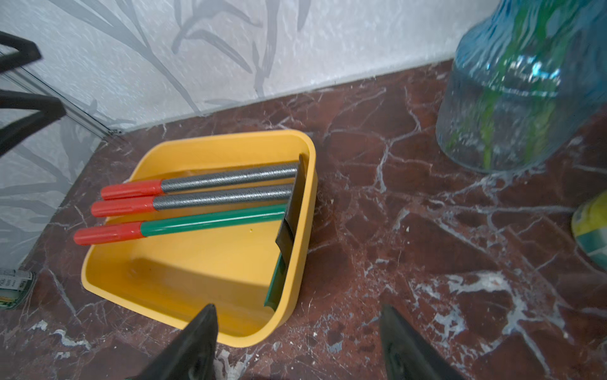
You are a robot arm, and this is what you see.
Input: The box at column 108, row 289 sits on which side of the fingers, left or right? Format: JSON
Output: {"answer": "left"}
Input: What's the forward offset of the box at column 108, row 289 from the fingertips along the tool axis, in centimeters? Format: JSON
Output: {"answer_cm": 15.0}
